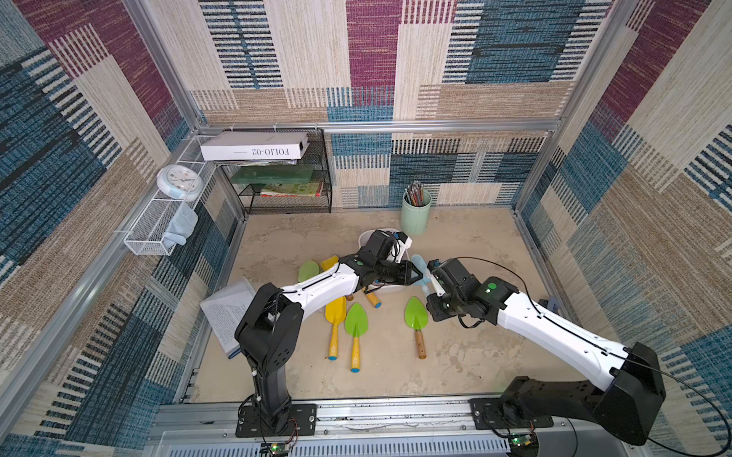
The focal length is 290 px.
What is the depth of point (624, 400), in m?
0.395
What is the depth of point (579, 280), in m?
0.928
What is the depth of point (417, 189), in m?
1.035
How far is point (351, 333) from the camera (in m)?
0.893
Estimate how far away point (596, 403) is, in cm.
44.2
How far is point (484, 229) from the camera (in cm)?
116.0
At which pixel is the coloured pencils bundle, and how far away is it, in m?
(414, 191), 1.047 m
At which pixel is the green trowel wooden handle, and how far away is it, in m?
(415, 315), 0.924 m
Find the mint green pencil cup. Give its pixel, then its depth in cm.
(414, 218), 108.0 cm
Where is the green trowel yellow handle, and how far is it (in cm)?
(356, 322), 91.8 cm
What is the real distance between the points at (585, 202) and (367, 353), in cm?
80.9
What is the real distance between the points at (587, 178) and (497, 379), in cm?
65.4
